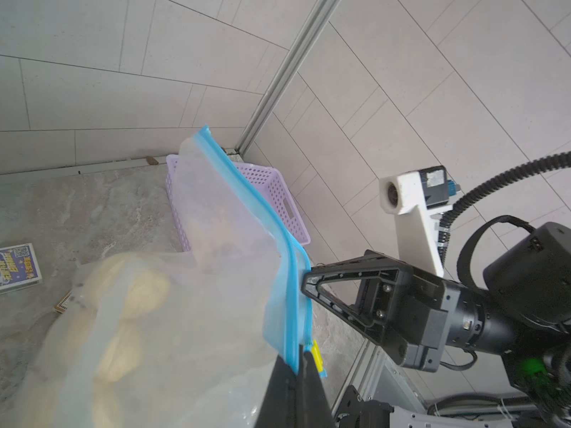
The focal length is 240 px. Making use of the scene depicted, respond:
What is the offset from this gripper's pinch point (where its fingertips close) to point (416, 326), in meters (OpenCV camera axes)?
(0.099, 0.029, 0.088)

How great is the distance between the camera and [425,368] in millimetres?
176

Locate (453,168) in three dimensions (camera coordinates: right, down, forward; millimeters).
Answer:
(374, -95, 516)

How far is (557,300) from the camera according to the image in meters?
0.16

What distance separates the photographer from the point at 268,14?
515 millimetres

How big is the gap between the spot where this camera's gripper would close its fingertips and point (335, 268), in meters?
0.13

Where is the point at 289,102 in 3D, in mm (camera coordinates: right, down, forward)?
(14, -309, 723)

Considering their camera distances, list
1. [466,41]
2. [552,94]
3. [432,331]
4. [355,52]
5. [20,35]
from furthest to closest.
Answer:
[355,52]
[466,41]
[552,94]
[20,35]
[432,331]

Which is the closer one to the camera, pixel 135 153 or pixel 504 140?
pixel 504 140

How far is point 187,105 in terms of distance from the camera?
0.58 metres

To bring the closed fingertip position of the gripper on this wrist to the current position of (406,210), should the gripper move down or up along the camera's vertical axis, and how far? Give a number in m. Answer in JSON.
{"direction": "up", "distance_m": 0.057}

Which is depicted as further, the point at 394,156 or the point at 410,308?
the point at 394,156

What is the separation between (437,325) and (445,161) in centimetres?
46.5

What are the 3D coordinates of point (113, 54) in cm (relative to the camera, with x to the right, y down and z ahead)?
(-27.8, -24.3, 41.4)

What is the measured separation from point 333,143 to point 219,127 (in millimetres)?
326

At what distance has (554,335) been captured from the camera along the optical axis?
7.45 inches

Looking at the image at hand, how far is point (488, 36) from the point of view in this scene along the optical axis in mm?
437

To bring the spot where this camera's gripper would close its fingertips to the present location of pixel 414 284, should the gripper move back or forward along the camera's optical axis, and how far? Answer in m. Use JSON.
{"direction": "forward", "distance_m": 0.103}

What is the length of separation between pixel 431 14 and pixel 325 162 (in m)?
0.37

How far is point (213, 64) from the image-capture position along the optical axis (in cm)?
53.1

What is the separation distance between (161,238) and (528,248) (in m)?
0.57

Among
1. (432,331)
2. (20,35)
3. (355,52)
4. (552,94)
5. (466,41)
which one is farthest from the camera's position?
(355,52)

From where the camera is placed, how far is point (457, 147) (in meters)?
0.50

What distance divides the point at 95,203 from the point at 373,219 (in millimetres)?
639

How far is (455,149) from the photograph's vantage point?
505mm

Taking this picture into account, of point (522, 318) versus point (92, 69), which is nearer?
point (522, 318)

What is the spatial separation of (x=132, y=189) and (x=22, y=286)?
0.787ft
